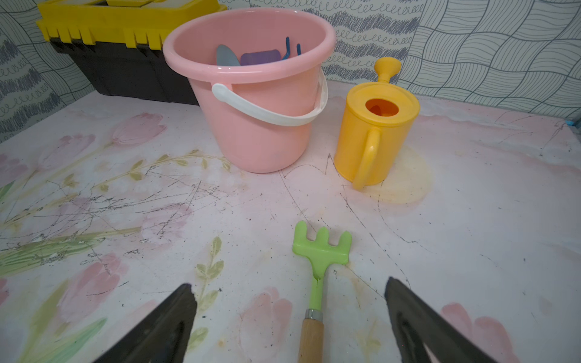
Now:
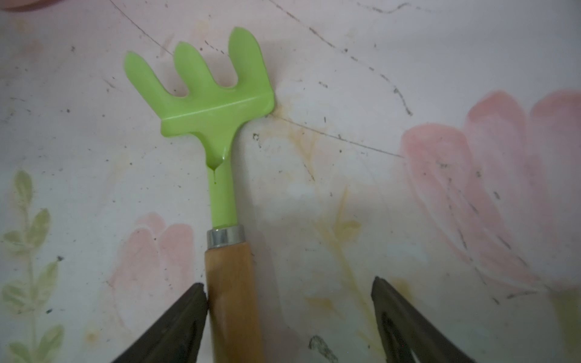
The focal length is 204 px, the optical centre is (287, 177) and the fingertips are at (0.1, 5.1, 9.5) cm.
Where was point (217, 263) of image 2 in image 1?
[309, 327]
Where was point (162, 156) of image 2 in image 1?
[287, 261]
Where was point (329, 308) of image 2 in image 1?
out of view
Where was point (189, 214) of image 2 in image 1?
[292, 296]
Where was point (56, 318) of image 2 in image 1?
[205, 323]
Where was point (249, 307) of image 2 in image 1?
[318, 360]
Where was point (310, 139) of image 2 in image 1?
[361, 285]
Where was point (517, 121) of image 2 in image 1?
[467, 324]
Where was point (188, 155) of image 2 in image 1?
[300, 266]
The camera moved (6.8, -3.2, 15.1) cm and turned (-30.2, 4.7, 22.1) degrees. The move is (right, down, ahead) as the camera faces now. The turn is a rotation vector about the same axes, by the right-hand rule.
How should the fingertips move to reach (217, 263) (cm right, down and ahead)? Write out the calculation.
In image 1: (309, 327)
Lens distortion: small
Without the rotation = (309, 327) rotated by (30.2, -4.7, -22.1) degrees = (316, 188)
Shift in x = 316 - 217 = 99 px
Pixels from centre = 316 - 287 = 29 px
Depth = (focal length × move right - pixels from centre × move ahead) / shift = (204 × 6.8 - 29 × 15.1) / 99 = (1387.2 - 437.9) / 99 = 949.3 / 99 = 9.6 cm
Right of the camera ≈ -3.3 cm
Down from the camera ≈ 3.8 cm
From the fingertips = (right, down, depth) - fingertips = (-3.3, 3.8, 9.6) - (0.1, 5.1, 9.5) = (-3.4, -1.3, 0.1) cm
Between the fingers? maybe
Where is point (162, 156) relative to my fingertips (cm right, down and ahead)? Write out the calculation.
In image 1: (287, 261)
Lens distortion: small
Without the rotation = (287, 261) rotated by (30.2, -4.7, -22.1) degrees = (280, 149)
Shift in x = 280 - 162 = 118 px
Pixels from centre = 280 - 287 = -7 px
Depth = (focal length × move right - pixels from centre × move ahead) / shift = (204 × 6.8 - (-7) × 15.1) / 118 = (1387.2 - (-105.7)) / 118 = 1492.9 / 118 = 12.7 cm
Right of the camera = (x - centre x) × depth / focal length = (162 - 287) × 12.7 / 204 = -7.8 cm
Down from the camera = (y - centre y) × depth / focal length = (156 - 177) × 12.7 / 204 = -1.3 cm
From the fingertips = (right, down, depth) - fingertips = (-7.8, -1.3, 12.7) - (0.1, 5.1, 9.5) = (-7.9, -6.4, 3.2) cm
Between the fingers? no
